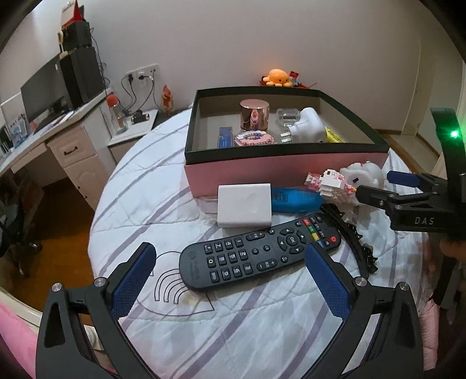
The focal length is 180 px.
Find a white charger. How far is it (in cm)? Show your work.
Position in the image: (243, 205)
Opposite edges: (217, 206), (271, 205)
Span in the image = √((271 - 217)² + (206 - 205)²) = 54 px
Real span ≈ 4.8 cm
Depth = focal length × real span / span in the image = 180 × 4.8 / 54 = 16.0 cm
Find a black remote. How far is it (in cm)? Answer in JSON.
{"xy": [209, 265], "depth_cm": 13.3}
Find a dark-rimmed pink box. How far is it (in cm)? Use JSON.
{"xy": [280, 165], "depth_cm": 18.2}
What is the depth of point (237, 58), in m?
1.03
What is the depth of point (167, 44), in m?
0.85
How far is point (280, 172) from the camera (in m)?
0.19
